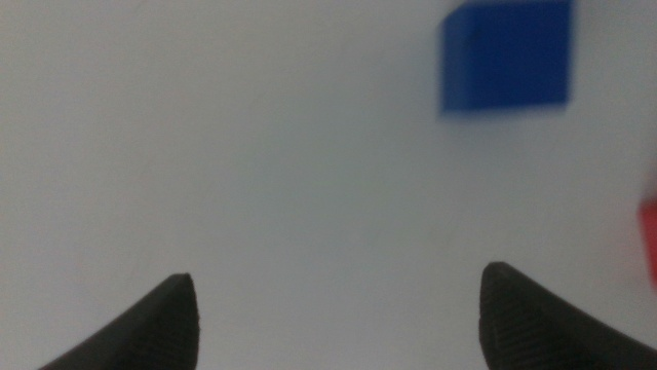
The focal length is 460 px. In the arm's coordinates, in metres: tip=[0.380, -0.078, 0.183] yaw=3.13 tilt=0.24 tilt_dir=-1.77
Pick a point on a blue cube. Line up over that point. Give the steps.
Blue cube: pixel (507, 36)
Where the gripper would land: (324, 203)
Offset right in the picture ≈ 0.086 m
Offset up in the picture ≈ 0.084 m
Picture right, in the arm's axes = (cos(yaw), sin(yaw)) = (cos(3.13), sin(3.13)) = (-1.000, 0.012)
Picture up, in the arm's axes = (-sin(yaw), cos(yaw)) = (-0.012, -1.000)
Move = offset right × picture right + offset up × picture up = 0.086 × (-1.000, 0.012) + 0.084 × (-0.012, -1.000) = (-0.087, -0.083) m
Goal = tip + move = (0.380, -0.078) + (-0.087, -0.083) = (0.293, -0.161) m
Length of the move = √((-0.087)² + (-0.083)²) = 0.120 m
Lined up to begin with (within 0.02 m)? 0.120 ≥ 0.02, so no
